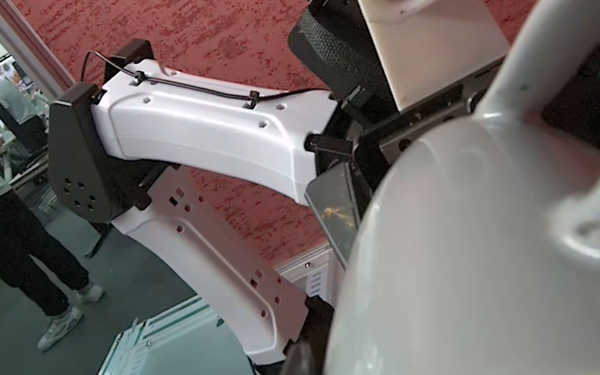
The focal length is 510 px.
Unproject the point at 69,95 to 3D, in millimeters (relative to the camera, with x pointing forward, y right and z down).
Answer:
(383, -170, -66)

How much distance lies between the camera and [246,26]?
706 millimetres

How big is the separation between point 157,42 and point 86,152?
0.380m

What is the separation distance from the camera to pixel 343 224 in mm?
184

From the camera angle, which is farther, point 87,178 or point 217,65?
point 217,65

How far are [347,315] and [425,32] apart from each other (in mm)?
125

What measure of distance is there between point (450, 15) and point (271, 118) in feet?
0.590

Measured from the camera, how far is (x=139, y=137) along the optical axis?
0.387m

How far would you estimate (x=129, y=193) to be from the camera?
42.9 cm

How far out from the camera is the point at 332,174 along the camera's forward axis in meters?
0.202

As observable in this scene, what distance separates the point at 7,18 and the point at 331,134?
61.5 cm

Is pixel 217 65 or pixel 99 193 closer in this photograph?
pixel 99 193

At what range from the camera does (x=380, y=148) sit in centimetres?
21.4

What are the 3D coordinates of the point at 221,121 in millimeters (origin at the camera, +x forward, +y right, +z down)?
(350, -53, -44)

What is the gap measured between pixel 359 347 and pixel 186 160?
321 millimetres

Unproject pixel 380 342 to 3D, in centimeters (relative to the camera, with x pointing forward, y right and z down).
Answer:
(7.1, 1.1, 1.8)

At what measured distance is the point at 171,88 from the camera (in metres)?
0.380

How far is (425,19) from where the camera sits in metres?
0.177

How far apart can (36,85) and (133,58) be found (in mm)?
426

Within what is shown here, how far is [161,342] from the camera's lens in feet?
3.257
